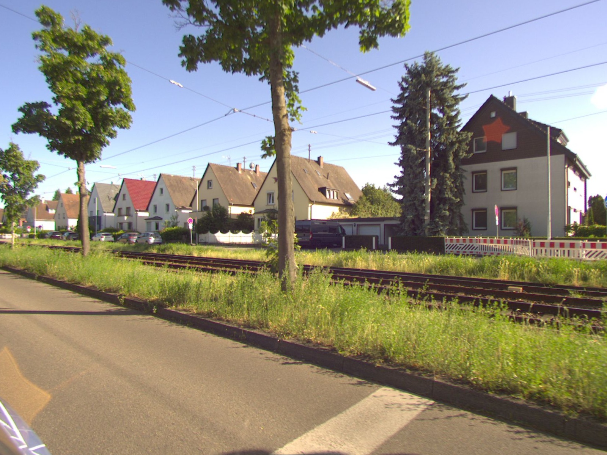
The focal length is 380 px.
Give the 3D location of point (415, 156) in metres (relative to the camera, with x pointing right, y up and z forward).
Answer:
(7.82, 4.81, 26.20)

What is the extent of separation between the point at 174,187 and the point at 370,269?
52.5 metres

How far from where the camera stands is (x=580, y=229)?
24123 millimetres

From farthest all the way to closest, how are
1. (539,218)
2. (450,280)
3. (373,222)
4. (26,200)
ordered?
(373,222) > (539,218) > (26,200) > (450,280)

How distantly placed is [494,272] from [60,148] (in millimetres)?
15516

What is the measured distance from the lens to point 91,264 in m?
11.6

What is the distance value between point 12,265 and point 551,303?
17.9m

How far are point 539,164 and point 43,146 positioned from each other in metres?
28.3

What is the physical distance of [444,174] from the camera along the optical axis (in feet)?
85.2

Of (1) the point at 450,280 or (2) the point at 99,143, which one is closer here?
(1) the point at 450,280

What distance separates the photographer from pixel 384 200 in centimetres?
4453

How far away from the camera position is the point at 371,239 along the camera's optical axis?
2768 cm

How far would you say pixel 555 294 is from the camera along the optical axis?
837 cm

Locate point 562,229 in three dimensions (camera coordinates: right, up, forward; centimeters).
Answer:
(1709, -16, 2480)

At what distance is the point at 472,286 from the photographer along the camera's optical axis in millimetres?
10782

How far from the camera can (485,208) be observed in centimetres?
2795

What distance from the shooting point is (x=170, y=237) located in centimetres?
4709

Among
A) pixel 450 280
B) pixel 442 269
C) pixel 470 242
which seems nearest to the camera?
pixel 450 280

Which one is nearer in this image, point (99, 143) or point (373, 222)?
point (99, 143)

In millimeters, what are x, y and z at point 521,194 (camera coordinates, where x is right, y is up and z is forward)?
(15318, 2254, 26476)

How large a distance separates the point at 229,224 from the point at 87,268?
1285 inches

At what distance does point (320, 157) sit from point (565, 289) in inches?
1548
